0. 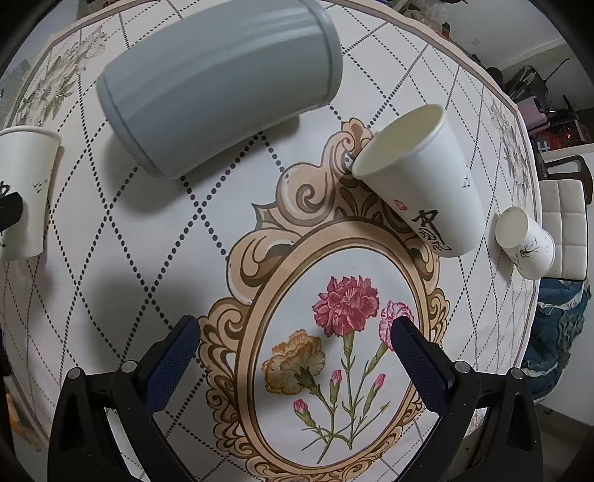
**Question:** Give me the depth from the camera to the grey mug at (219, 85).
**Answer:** 2.7 inches

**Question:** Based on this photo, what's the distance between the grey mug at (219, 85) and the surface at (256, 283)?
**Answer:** 4.3 inches

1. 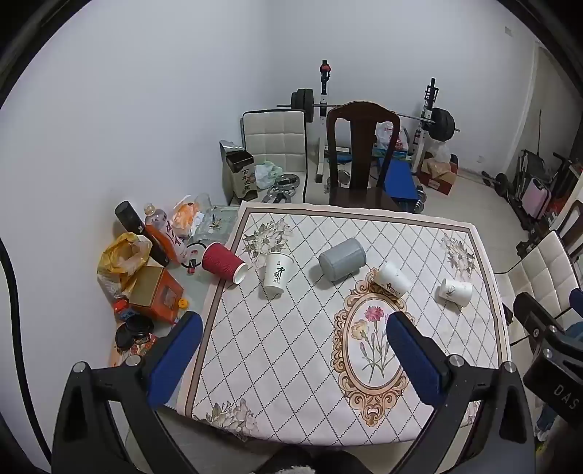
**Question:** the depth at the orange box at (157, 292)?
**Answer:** 18.3 inches

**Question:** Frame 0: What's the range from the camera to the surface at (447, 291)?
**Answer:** 6.9 inches

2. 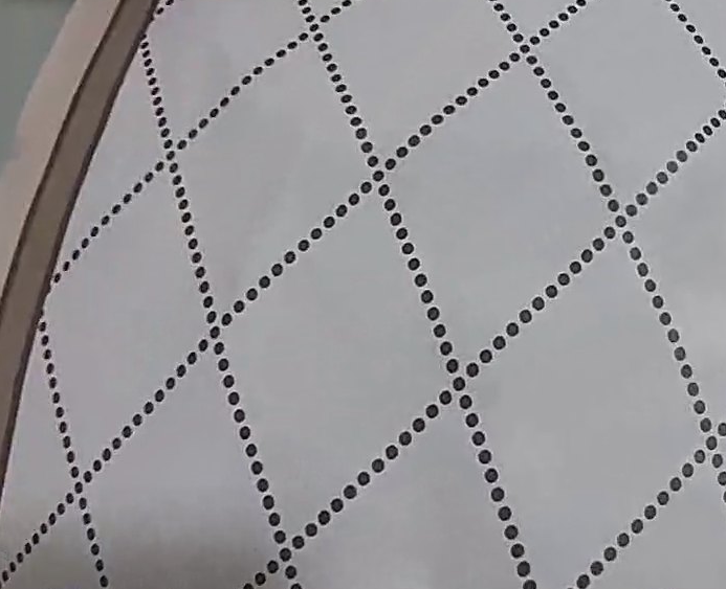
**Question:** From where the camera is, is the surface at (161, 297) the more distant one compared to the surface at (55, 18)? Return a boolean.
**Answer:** false

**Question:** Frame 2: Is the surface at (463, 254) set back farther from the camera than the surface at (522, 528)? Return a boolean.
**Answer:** true

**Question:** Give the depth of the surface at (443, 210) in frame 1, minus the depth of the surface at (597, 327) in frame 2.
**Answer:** 63.1 inches

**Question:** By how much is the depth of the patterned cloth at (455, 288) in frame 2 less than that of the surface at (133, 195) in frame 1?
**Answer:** 14.5 inches

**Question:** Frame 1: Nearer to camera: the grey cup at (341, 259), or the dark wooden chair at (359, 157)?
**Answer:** the grey cup

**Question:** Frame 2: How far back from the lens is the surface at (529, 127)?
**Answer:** 7.0 inches

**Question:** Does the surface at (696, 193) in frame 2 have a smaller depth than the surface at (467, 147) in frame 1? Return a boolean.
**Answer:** true

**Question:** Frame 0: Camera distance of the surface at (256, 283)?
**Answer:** 5.4 inches

